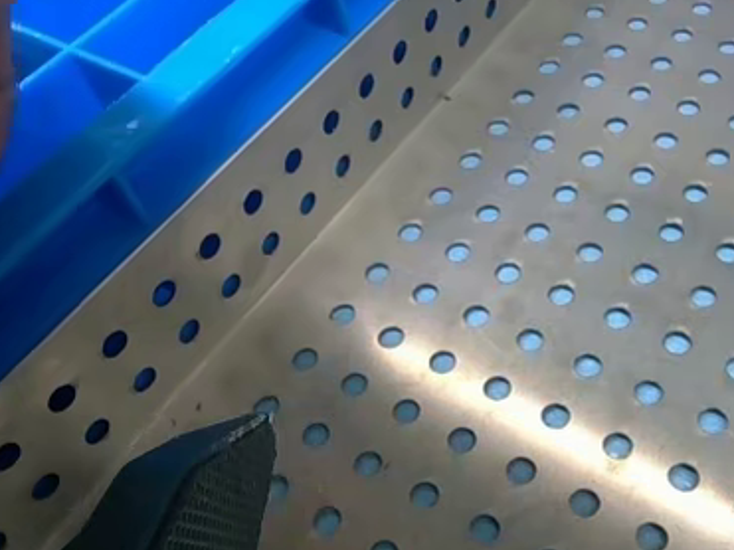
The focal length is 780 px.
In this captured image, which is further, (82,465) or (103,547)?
(82,465)

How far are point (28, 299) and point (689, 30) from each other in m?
0.227

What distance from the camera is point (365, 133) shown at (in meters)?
0.231

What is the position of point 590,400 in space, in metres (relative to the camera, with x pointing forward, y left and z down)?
(0.190, -0.056, 0.031)

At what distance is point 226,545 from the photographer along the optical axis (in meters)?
0.082

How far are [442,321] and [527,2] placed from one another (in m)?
0.140

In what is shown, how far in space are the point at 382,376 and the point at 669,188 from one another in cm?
10.3

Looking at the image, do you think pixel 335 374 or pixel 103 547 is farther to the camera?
pixel 335 374

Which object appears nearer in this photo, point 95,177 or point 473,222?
point 95,177

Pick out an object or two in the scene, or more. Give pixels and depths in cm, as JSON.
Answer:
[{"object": "large silver-grey perforated steel tray", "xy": [661, 272], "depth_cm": 21.0}]

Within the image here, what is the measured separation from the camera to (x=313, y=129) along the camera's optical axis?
20.9cm

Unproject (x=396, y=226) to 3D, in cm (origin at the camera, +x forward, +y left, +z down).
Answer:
(23.5, -0.9, -1.4)

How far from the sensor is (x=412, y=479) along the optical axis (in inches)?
7.32

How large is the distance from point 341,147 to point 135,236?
0.069m

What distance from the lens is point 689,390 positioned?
0.187 metres

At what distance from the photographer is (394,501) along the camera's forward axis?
0.183 metres

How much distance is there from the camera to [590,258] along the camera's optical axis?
0.716 feet

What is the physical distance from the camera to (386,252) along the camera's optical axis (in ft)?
0.754
